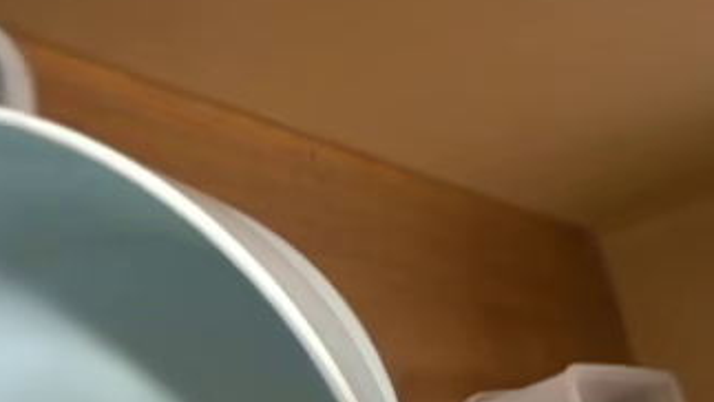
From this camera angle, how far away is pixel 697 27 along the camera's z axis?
51.1 cm

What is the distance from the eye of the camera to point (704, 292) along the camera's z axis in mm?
921

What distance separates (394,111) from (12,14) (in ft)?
0.870

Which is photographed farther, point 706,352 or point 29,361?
point 706,352

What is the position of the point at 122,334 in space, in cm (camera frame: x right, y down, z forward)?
(-4.0, 2.3, 12.6)

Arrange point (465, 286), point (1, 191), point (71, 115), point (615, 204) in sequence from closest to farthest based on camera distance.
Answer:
point (1, 191) < point (71, 115) < point (465, 286) < point (615, 204)

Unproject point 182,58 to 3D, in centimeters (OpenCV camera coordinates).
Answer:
(-10.1, -8.3, 43.5)

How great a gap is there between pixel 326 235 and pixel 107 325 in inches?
15.71

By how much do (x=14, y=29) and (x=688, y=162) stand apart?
687mm

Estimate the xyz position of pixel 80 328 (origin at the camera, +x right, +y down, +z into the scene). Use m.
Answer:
(-0.047, 0.022, 0.127)

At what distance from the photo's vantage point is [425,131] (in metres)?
0.592

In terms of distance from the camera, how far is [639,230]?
0.986 m

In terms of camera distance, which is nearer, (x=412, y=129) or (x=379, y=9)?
(x=379, y=9)

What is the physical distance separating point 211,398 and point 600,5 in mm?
415

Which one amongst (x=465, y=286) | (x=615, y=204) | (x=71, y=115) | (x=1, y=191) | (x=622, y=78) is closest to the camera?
(x=1, y=191)

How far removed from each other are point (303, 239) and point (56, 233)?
383mm

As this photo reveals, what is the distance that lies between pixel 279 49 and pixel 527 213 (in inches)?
19.23

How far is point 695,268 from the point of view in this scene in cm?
93.2

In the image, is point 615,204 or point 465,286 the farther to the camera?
point 615,204

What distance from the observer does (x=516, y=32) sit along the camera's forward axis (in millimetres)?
473

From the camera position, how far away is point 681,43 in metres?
0.528

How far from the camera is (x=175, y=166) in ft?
1.426

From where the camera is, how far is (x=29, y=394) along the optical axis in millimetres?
127
